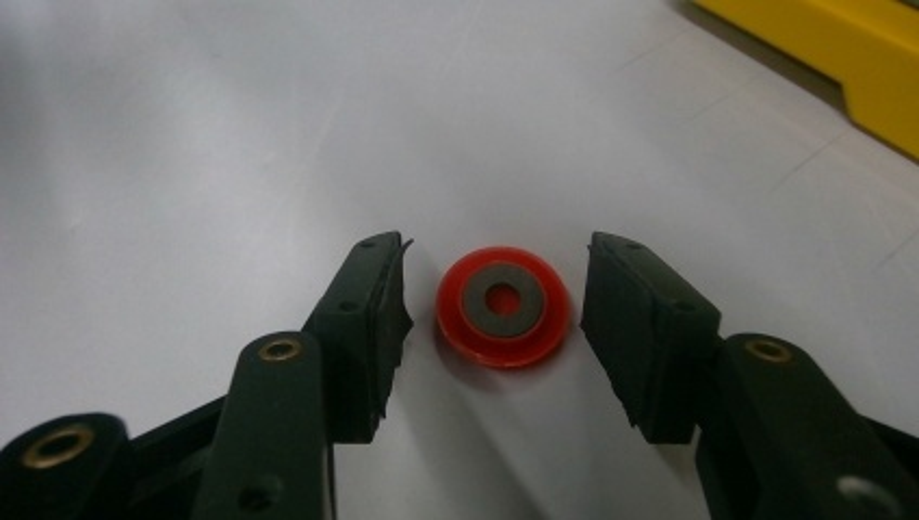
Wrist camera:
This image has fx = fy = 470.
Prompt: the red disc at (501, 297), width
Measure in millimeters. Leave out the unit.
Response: 28

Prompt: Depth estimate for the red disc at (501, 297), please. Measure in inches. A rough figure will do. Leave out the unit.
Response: 4

